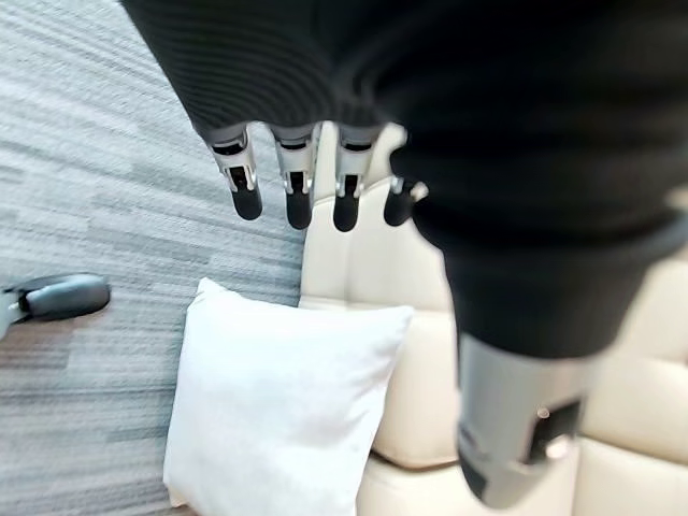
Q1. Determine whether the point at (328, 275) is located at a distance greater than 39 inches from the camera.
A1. No.

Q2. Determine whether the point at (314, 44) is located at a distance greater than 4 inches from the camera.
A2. No.

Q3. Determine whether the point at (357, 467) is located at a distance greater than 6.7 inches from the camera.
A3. Yes.

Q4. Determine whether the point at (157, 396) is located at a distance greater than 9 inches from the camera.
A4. Yes.

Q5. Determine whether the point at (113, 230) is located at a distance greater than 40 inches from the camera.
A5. No.

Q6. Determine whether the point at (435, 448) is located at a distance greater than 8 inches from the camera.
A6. Yes.

